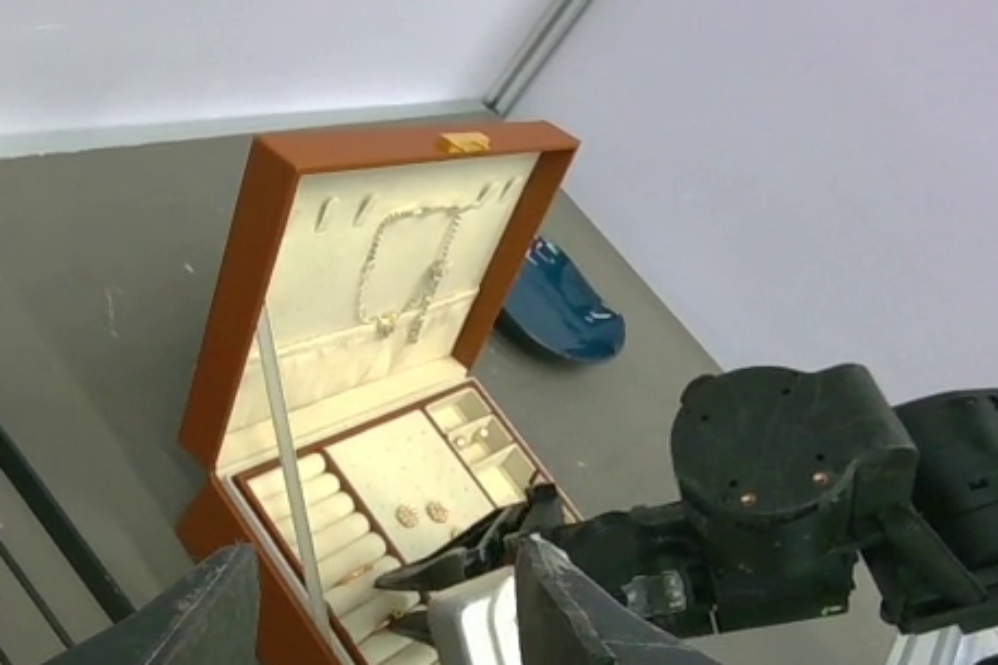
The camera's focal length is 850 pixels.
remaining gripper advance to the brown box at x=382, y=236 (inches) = 11.4
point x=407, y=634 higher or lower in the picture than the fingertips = lower
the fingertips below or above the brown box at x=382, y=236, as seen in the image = below
